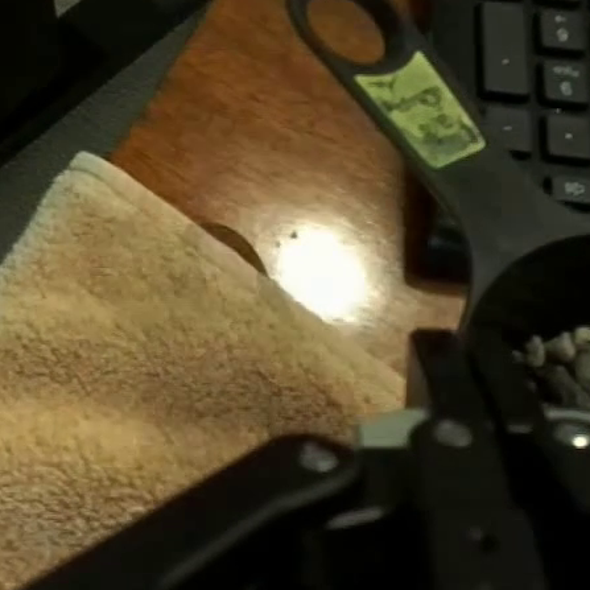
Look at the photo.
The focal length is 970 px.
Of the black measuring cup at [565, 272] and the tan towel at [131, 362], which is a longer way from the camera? the tan towel
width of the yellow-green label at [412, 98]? 0.013 meters
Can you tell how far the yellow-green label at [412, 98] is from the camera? 0.184 meters
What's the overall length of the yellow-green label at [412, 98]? 0.021 meters
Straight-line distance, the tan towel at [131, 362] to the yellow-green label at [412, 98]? 0.114 meters
